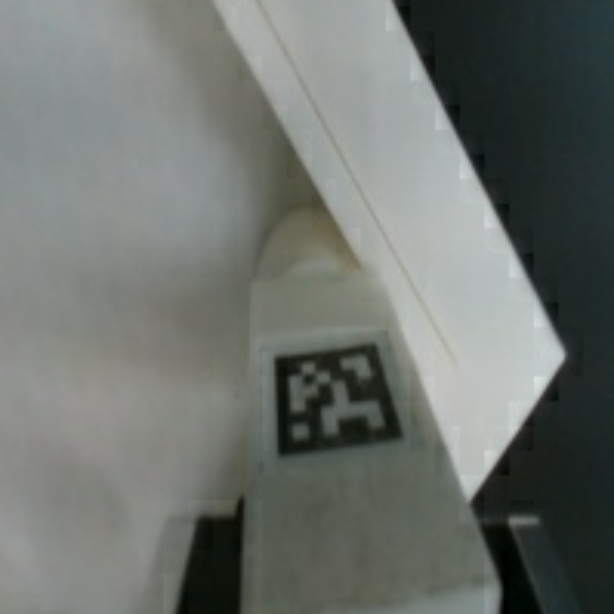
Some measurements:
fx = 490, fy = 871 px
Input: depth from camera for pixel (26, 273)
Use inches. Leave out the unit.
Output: 5.5
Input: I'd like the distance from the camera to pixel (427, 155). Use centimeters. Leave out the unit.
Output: 11.1
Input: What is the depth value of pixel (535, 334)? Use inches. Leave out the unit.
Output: 4.8
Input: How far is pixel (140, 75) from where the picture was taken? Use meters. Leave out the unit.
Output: 0.129
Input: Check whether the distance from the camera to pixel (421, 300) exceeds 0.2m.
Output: No
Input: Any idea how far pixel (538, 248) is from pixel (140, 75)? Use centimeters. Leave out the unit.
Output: 11.8
